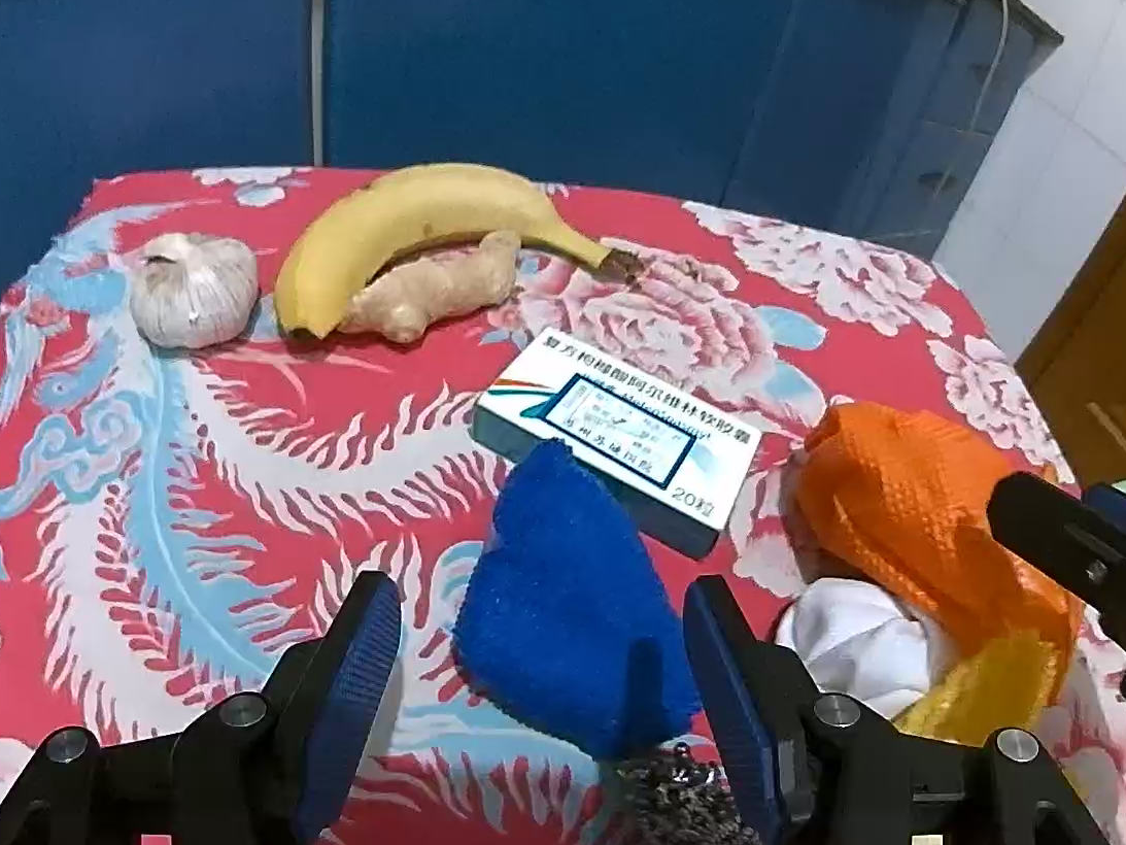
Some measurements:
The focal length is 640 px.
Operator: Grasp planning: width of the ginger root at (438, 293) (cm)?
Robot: about 2.8 centimetres
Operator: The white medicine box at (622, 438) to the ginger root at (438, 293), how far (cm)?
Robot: about 9.5 centimetres
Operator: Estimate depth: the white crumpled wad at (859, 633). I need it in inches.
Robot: about 5.8 inches
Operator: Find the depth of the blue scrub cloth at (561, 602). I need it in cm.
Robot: about 15.5 centimetres
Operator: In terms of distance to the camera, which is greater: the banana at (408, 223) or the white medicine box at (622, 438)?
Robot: the banana
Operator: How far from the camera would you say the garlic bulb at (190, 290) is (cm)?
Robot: about 20.6 centimetres
